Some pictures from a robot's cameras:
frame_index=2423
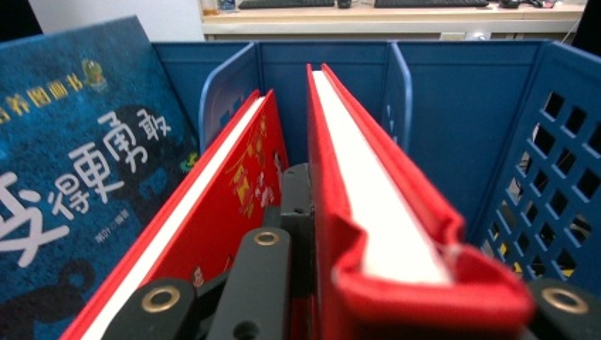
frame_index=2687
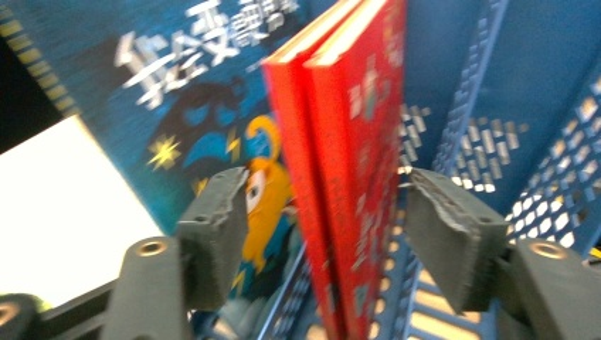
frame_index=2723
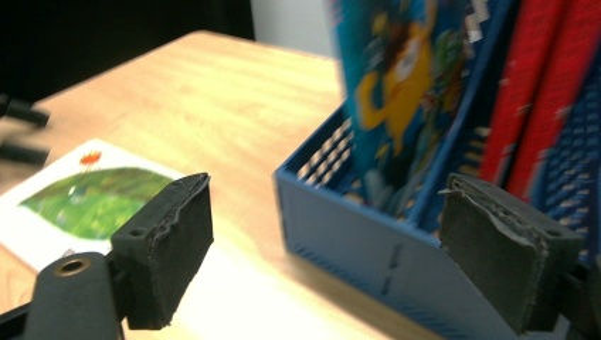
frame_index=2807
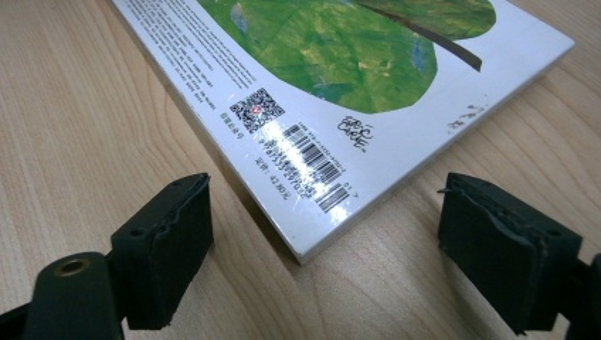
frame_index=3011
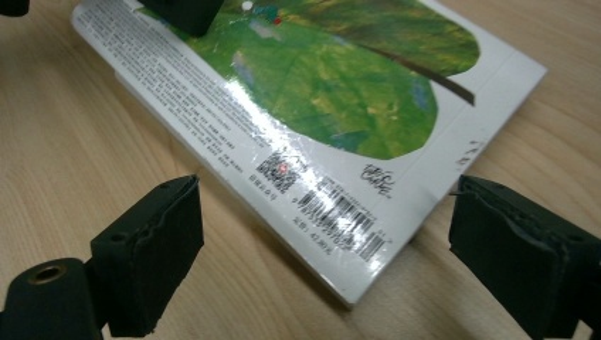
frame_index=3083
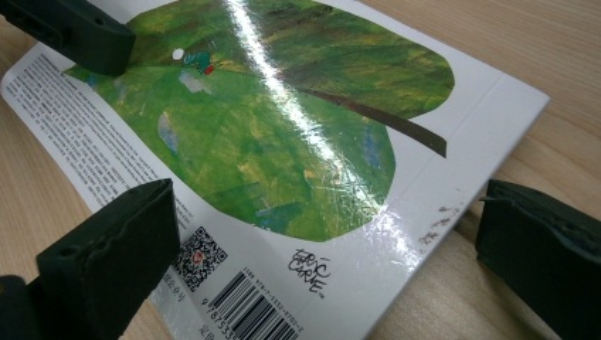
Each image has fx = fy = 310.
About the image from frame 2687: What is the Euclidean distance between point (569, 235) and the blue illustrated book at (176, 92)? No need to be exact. 25 centimetres
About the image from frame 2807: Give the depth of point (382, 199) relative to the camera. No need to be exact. 11 centimetres
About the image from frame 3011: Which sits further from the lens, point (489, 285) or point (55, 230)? Point (55, 230)
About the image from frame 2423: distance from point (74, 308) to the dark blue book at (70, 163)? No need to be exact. 7 centimetres
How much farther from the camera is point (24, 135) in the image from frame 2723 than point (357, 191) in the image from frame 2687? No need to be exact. 24 centimetres
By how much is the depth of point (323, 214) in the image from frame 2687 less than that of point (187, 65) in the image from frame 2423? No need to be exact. 5 centimetres
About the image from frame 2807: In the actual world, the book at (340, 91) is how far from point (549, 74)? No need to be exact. 9 centimetres
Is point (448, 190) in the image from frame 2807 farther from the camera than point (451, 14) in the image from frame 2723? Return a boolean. False
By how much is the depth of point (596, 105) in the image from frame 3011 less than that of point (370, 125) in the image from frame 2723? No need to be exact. 5 centimetres
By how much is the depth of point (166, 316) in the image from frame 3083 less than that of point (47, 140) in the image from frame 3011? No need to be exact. 8 centimetres
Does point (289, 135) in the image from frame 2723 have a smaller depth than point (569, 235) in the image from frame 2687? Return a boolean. False
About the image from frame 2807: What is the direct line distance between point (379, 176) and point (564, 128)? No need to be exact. 8 centimetres
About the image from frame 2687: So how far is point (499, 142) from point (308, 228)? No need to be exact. 23 centimetres
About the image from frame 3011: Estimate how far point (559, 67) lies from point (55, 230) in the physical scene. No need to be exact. 25 centimetres
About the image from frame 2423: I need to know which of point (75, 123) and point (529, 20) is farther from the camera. Point (529, 20)
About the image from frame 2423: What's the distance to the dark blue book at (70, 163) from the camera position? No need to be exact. 14 centimetres
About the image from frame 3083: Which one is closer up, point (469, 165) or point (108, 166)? Point (469, 165)
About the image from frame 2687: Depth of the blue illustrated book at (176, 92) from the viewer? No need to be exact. 16 centimetres
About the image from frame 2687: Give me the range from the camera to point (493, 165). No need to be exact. 30 centimetres
